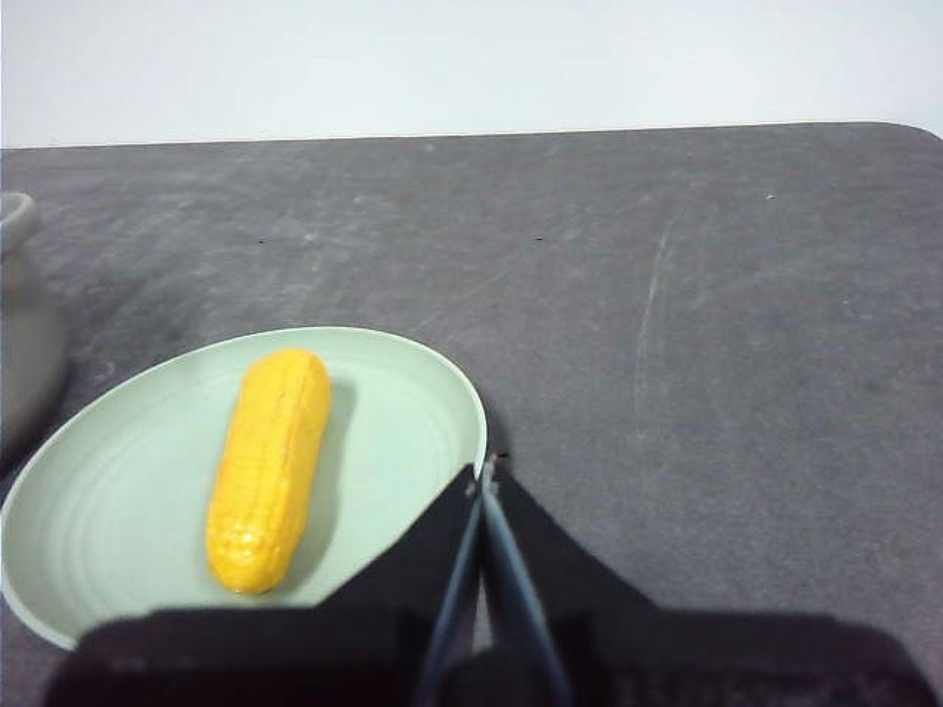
Query: Check whether the corn measures more than 6 cm from side to side.
a) Yes b) No
Result: b) No
Query: How far does the corn located at (257, 514) sit from the plate located at (106, 507)?
a) 15.9 cm b) 9.7 cm
Result: b) 9.7 cm
Query: Between the plate and the corn, what's closest to the camera?
a) the corn b) the plate
Result: a) the corn
